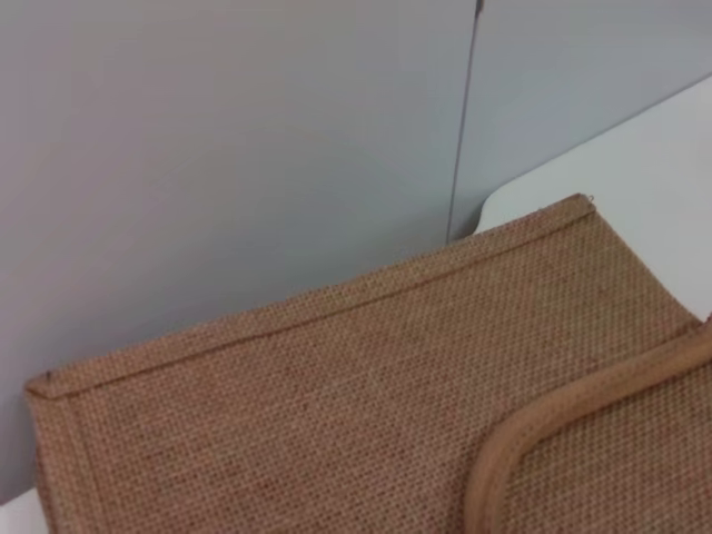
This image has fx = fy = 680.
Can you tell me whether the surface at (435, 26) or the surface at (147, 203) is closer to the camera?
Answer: The surface at (147, 203) is the nearer one.
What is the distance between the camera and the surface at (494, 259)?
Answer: Close to 11.6 in.
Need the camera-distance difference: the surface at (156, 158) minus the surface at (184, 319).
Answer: -1.8 in, approximately.
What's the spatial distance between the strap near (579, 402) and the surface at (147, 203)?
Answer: Looks like 6.8 in.
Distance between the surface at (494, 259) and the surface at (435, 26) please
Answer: I'd say 4.3 in.
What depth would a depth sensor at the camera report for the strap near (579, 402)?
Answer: Looks like 9.6 in.
